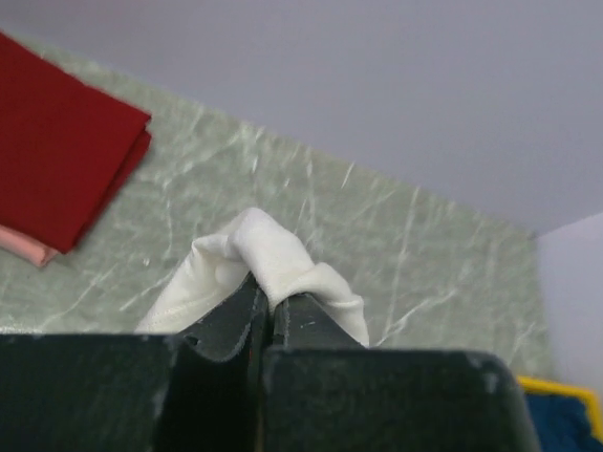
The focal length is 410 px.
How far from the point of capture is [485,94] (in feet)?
1.93

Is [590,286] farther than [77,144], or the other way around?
[590,286]

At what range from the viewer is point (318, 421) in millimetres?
30

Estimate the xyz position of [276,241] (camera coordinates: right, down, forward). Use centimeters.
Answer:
(-0.8, 0.5, 13.3)

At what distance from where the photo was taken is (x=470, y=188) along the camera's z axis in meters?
0.80

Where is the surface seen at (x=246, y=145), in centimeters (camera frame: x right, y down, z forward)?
(-8.8, -13.0, 65.8)

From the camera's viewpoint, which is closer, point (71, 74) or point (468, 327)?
point (71, 74)

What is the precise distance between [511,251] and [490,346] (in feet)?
0.77

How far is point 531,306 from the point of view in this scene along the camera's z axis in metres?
0.83

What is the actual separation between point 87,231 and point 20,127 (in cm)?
13.9

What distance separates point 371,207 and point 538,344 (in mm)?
437

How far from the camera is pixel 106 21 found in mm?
531

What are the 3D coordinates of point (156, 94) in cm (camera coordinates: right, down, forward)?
(-22.0, -19.9, 61.4)

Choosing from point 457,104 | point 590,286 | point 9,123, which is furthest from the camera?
point 590,286

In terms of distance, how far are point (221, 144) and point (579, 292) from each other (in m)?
0.75

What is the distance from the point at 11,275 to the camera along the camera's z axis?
446 mm

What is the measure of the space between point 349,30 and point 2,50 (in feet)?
1.39

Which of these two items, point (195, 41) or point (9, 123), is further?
point (195, 41)

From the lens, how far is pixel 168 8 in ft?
1.67

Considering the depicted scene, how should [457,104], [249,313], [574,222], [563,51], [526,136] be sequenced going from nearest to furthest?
[249,313]
[563,51]
[457,104]
[526,136]
[574,222]

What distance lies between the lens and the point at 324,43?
534 mm

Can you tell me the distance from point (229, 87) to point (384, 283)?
0.40 m

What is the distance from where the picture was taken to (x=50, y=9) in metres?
0.52
